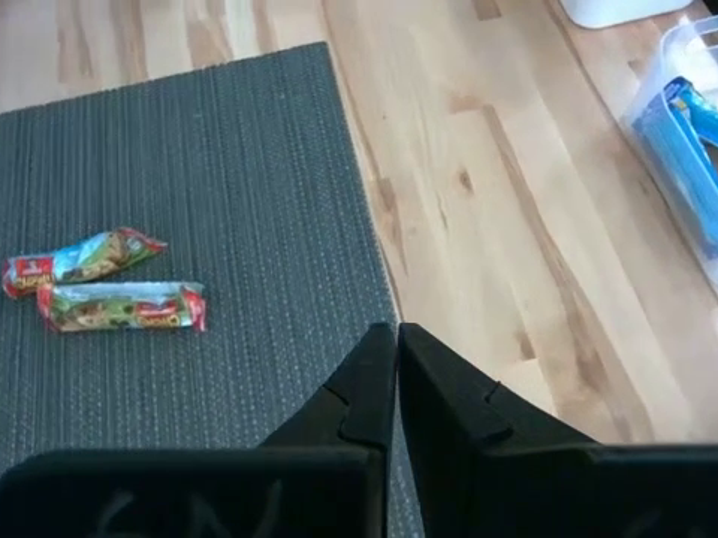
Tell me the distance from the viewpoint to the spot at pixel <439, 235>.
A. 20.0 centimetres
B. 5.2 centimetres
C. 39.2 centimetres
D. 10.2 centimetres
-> C
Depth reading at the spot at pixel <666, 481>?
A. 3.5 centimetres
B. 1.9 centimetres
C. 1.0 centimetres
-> A
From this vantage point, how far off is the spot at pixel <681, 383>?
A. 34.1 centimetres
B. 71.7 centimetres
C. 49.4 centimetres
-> A
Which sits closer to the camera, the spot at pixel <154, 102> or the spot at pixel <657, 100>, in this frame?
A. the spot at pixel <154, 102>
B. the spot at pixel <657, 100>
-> B
